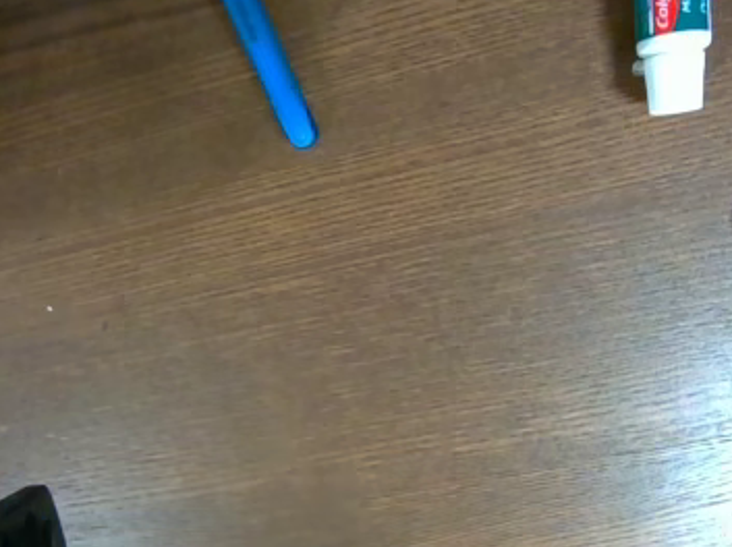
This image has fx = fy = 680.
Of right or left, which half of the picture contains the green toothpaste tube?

right

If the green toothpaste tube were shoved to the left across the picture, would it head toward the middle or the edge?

the middle

